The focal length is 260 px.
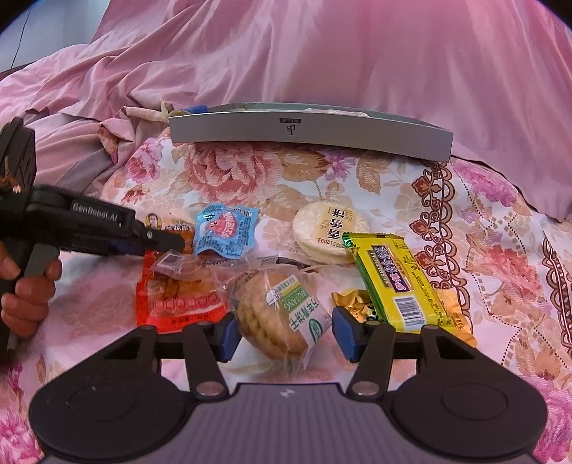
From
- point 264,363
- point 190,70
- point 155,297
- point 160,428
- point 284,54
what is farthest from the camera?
point 190,70

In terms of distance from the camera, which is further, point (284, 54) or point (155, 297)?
point (284, 54)

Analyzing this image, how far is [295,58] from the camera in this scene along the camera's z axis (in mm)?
413

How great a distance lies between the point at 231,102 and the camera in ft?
1.59

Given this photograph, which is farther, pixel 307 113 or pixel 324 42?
pixel 324 42

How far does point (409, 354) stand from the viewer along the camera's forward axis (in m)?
0.08

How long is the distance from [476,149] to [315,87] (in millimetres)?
338

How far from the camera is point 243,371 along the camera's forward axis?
0.14 meters

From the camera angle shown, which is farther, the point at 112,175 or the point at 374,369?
the point at 112,175

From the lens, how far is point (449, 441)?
0.03 metres

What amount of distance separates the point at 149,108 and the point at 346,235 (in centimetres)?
44.9

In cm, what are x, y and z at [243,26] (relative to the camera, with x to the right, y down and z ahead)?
(-10.5, -53.0, 46.3)

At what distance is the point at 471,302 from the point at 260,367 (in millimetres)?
170

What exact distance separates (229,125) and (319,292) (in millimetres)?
210

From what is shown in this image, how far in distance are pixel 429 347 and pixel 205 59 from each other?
700 millimetres

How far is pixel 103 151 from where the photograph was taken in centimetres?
34.9

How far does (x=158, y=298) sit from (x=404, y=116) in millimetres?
490

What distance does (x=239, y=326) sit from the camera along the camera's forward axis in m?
0.12

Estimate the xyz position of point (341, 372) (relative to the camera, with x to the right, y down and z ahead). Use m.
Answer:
(0.031, 0.072, 0.139)

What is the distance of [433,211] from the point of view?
0.844ft

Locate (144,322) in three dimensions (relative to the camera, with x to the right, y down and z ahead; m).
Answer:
(-0.106, 0.055, 0.170)

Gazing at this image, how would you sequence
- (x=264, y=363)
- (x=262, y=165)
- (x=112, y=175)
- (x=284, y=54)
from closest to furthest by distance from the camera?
1. (x=264, y=363)
2. (x=262, y=165)
3. (x=112, y=175)
4. (x=284, y=54)

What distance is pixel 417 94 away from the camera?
42.0cm
